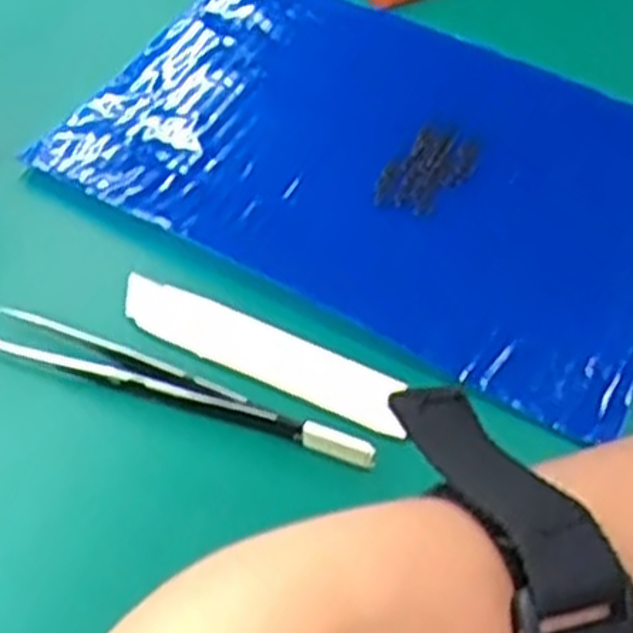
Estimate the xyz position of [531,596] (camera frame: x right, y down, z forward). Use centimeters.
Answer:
(4.0, 5.2, 19.2)

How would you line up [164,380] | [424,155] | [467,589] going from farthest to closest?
[424,155] > [164,380] > [467,589]

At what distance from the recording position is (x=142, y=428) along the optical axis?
0.314 m

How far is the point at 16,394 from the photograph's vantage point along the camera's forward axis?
0.315 meters

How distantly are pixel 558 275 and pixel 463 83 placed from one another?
93 mm

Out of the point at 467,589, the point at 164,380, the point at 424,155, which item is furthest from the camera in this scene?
the point at 424,155

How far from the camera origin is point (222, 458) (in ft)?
1.010

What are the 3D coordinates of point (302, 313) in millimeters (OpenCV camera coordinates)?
(-5, -1, 330)

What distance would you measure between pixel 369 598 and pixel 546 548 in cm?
4.0

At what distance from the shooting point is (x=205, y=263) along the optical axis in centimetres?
34.0

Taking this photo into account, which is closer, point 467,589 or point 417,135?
point 467,589

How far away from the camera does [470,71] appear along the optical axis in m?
0.395

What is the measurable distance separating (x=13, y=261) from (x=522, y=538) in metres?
0.217

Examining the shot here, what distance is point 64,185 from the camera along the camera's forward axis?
360 millimetres

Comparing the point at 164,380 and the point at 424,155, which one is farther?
the point at 424,155

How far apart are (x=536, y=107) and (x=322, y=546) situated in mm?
242

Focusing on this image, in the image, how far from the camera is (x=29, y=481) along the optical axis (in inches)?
11.81

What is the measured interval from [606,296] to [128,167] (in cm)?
17.2

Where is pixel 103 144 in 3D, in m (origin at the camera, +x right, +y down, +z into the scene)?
(-0.079, -0.064, 0.381)

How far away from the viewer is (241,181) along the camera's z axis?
36.9 cm

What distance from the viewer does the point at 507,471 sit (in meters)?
0.218

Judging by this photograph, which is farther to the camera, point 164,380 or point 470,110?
point 470,110

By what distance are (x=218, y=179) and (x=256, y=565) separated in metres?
0.211
